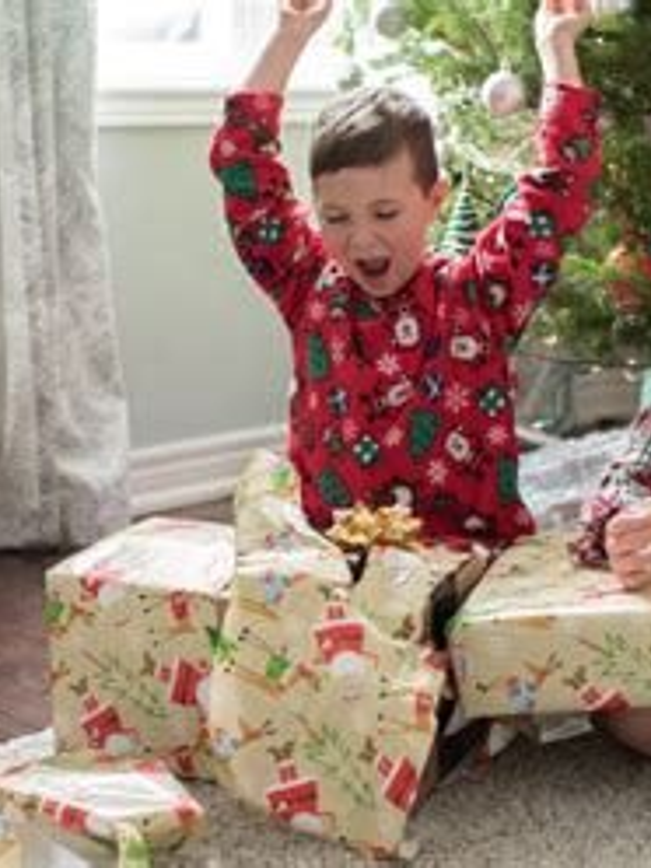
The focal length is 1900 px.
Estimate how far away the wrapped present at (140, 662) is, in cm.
180.8
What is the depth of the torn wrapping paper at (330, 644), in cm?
165.6
